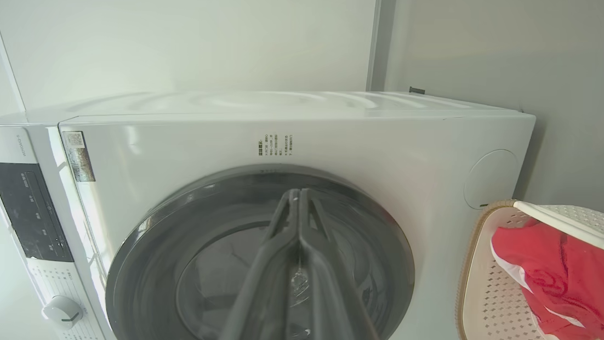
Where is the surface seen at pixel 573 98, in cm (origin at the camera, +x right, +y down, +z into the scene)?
(42.2, -11.3, 39.6)

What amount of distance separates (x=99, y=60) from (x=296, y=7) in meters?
0.631

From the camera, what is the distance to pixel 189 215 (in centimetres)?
39.2

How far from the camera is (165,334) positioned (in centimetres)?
45.9

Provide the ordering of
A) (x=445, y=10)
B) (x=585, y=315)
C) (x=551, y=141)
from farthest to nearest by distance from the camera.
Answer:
(x=445, y=10)
(x=551, y=141)
(x=585, y=315)

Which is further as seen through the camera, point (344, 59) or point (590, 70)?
point (344, 59)

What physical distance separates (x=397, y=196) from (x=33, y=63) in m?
1.108

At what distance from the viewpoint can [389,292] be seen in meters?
0.474

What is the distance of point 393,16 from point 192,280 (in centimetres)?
103.8

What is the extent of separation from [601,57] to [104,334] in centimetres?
93.7

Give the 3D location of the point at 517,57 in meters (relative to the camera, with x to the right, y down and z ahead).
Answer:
(0.407, -0.214, 0.496)

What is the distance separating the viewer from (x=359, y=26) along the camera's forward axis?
0.933m

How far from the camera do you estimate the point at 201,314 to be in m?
0.489

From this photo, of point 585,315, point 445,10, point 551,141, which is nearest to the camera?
point 585,315

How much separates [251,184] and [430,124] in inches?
11.38

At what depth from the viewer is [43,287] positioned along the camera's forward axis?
0.455 metres

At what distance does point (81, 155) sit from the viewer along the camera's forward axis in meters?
0.368

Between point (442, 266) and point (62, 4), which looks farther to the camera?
point (62, 4)

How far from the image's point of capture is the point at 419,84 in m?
0.839

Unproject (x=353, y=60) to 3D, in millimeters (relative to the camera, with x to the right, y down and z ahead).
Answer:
(181, -386, 967)

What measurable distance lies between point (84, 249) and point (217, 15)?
75.0 centimetres

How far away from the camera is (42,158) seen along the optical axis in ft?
1.222

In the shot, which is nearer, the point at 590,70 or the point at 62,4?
the point at 590,70
